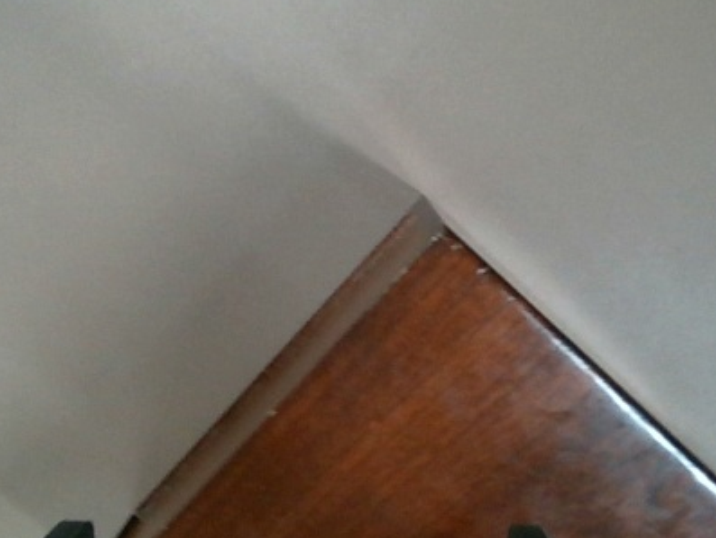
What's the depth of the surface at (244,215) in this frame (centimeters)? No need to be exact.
52cm

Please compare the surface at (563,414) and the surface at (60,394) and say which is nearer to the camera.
the surface at (563,414)

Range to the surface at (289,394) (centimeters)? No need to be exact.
31cm

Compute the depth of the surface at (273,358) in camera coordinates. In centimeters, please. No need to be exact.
53cm

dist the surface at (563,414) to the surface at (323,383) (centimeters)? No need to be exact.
11cm

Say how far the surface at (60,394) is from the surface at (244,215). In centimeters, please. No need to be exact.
21cm

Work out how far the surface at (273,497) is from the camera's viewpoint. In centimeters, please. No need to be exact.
32cm

